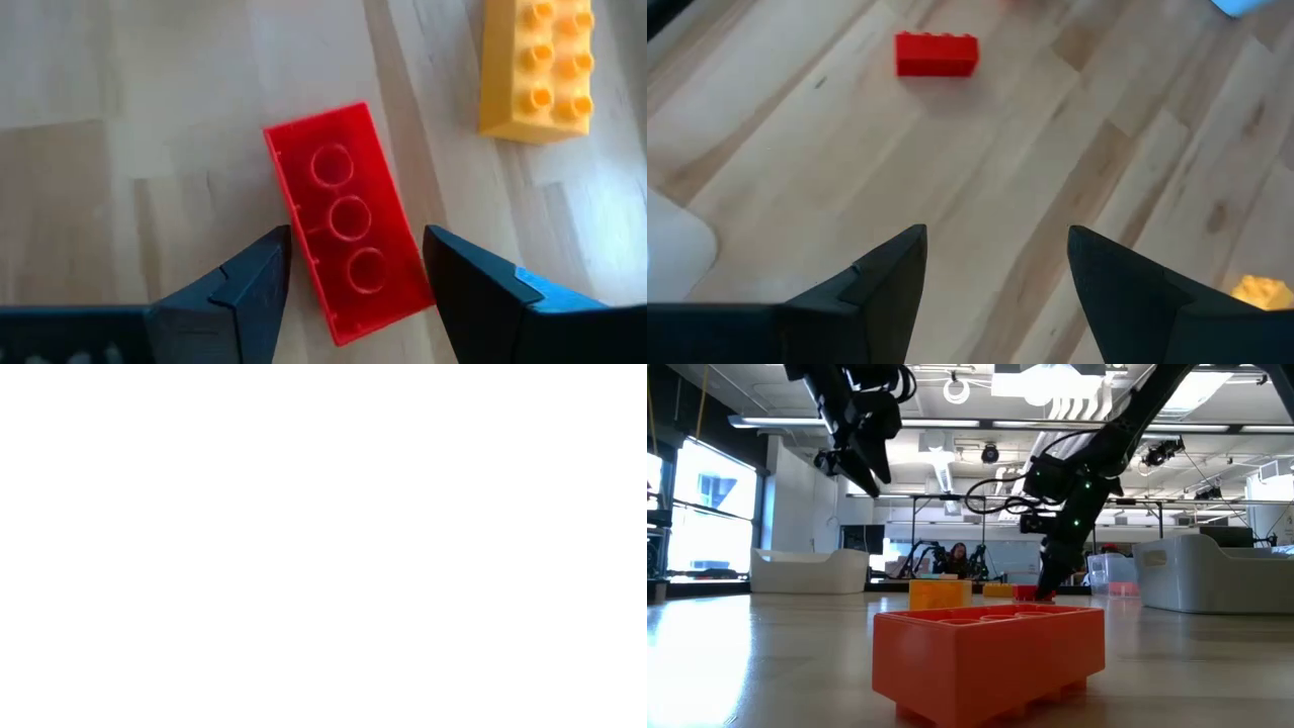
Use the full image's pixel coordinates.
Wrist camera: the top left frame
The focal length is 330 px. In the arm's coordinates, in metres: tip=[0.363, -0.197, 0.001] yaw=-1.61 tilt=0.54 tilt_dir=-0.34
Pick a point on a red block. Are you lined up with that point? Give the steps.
Red block: pixel (348, 218)
Where the gripper would land: (360, 238)
Gap right in the image ~ -0.007 m
Gap up in the image ~ 0.006 m
Image right, in the arm's axes = (cos(yaw), sin(yaw)) = (cos(-1.61), sin(-1.61)) = (-0.039, -0.999)
Image up, in the arm's axes = (-sin(yaw), cos(yaw)) = (0.999, -0.039)
Move = gap right * image right + gap up * image up = -0.007 * (-0.039, -0.999) + 0.006 * (0.999, -0.039) = (0.006, 0.007) m
New position = tip + move = (0.363, -0.197) + (0.006, 0.007) = (0.369, -0.190) m
Length of the move = sqrt(0.006**2 + 0.007**2) = 0.009 m
Lined up (within 0.02 m)? 0.009 < 0.02, so yes
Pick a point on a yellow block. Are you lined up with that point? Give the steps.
Yellow block: pixel (535, 66)
Where the gripper would land: (360, 238)
Gap right in the image ~ 0.060 m
Gap up in the image ~ 0.059 m
Image right, in the arm's axes = (cos(yaw), sin(yaw)) = (cos(-1.61), sin(-1.61)) = (-0.039, -0.999)
Image up, in the arm's axes = (-sin(yaw), cos(yaw)) = (0.999, -0.039)
Move = gap right * image right + gap up * image up = 0.060 * (-0.039, -0.999) + 0.059 * (0.999, -0.039) = (0.057, -0.062) m
New position = tip + move = (0.363, -0.197) + (0.057, -0.062) = (0.420, -0.259) m
Length of the move = sqrt(0.057**2 + (-0.062)**2) = 0.084 m
Lined up (within 0.02 m)? 0.084 >= 0.02, so no
